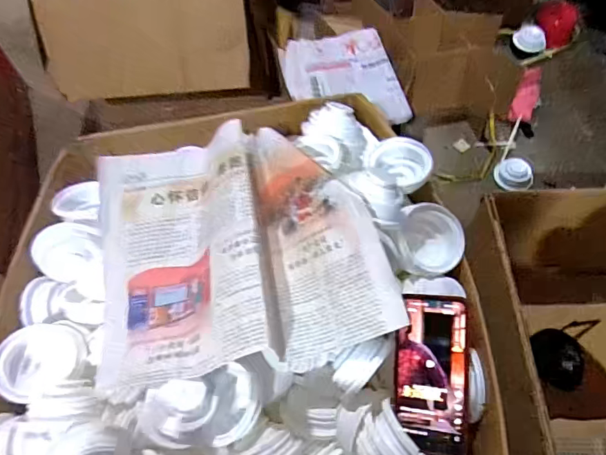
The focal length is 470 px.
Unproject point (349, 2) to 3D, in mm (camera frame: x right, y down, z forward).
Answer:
(124, -592, 1229)

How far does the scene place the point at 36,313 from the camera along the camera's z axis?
0.588 metres

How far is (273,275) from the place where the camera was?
517 mm

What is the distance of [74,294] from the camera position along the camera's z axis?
0.602m

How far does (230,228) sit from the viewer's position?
491 mm

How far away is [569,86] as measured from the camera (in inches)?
48.61

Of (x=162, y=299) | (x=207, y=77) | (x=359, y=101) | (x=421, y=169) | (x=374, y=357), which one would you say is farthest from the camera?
(x=207, y=77)

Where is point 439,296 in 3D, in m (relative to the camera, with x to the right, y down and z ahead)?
(0.145, 0.074, 0.491)

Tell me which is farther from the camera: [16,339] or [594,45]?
[594,45]

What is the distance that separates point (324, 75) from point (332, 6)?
0.396m

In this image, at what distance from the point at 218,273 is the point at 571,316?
0.646 metres

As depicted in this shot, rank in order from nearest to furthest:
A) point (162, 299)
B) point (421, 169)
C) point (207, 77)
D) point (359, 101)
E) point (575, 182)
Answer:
1. point (162, 299)
2. point (421, 169)
3. point (359, 101)
4. point (207, 77)
5. point (575, 182)

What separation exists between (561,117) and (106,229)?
3.927ft

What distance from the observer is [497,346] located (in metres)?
0.588

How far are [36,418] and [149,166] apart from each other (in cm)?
28.8

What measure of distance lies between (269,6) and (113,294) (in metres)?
0.936

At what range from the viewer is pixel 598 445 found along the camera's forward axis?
694 millimetres

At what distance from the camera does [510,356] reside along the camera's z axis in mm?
572

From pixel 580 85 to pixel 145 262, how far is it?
1.216 m

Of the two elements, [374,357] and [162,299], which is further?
[162,299]

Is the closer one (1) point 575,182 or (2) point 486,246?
(2) point 486,246

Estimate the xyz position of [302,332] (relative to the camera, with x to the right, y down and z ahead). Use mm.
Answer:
(0, 108, 484)

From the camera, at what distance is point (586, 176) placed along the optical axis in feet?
3.807
